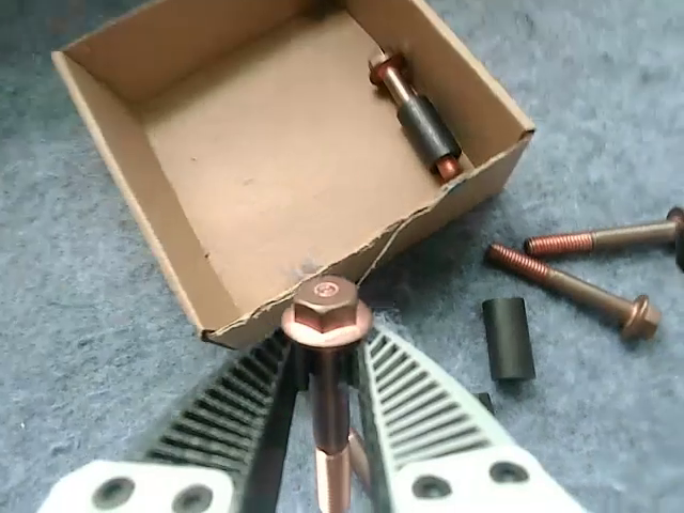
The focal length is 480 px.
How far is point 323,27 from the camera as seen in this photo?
0.272 meters

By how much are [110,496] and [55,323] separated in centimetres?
19.6

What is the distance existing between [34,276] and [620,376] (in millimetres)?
282

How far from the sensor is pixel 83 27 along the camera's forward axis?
0.951ft

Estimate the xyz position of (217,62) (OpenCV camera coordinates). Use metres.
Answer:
(-0.069, -0.108, 0.271)

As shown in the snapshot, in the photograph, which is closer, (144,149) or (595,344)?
(595,344)

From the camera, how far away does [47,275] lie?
0.246 meters

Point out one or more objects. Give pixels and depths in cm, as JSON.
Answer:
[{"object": "copper bolt", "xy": [326, 312], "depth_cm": 10.8}, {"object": "cardboard box", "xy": [160, 224], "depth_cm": 20.0}]

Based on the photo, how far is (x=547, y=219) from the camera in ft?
0.759

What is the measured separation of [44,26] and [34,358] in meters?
0.202

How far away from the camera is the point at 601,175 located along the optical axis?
0.235 m

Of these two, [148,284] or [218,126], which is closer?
[148,284]

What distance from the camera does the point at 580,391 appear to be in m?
0.207

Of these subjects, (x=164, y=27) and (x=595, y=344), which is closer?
(x=595, y=344)

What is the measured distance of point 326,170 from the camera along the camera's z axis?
24.7cm

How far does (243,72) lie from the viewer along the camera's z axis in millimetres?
268

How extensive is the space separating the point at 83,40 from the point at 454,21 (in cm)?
18.8

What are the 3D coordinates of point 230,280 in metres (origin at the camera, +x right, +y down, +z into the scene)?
(-0.054, 0.012, 0.234)
